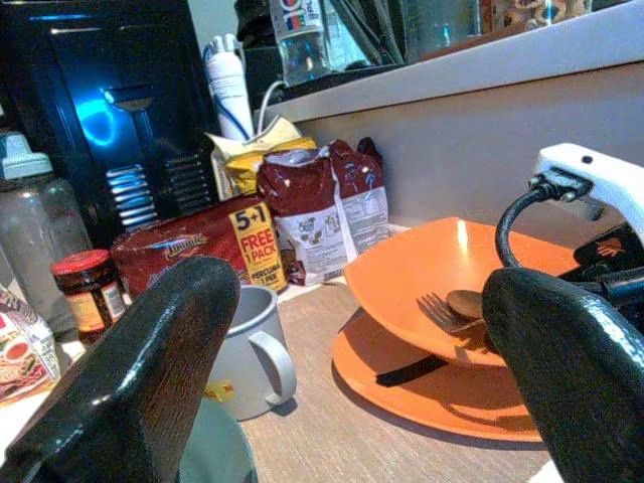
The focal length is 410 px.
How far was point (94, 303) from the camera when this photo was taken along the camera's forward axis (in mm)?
447

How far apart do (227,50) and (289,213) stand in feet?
1.037

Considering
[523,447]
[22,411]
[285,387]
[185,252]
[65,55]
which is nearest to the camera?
[523,447]

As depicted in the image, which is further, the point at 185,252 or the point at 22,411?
the point at 185,252

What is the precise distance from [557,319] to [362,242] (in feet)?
1.501

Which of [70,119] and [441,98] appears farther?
[70,119]

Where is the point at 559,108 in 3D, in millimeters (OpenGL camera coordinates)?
(187, 107, -324)

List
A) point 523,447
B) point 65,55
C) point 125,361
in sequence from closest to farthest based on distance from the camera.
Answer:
1. point 125,361
2. point 523,447
3. point 65,55

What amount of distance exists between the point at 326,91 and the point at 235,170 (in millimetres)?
165

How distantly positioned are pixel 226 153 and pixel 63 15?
0.832ft

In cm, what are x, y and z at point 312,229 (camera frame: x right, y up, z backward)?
(-1.5, 1.4, -49.1)

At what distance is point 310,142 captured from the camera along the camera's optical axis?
62.3cm

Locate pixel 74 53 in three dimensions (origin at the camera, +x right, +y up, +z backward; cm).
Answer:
(-31.9, 24.0, -51.7)

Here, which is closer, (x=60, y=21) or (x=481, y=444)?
(x=481, y=444)

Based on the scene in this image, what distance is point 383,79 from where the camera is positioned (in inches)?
18.04

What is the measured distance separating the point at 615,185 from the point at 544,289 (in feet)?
0.509

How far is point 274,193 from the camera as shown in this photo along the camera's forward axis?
0.485 metres

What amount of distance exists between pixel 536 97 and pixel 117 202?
1.740 feet

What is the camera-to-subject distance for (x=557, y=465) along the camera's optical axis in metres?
0.076

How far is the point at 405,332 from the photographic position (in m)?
0.252

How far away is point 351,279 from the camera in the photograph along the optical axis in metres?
0.340

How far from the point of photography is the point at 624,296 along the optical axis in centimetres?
17.2

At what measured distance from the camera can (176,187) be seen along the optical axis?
616mm
